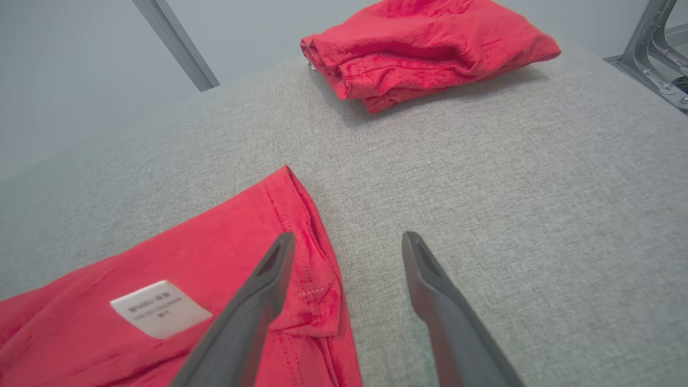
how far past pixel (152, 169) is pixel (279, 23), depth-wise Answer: approximately 27.9 cm
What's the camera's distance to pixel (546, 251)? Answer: approximately 12.4 cm
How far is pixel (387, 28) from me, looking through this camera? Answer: approximately 18.7 cm
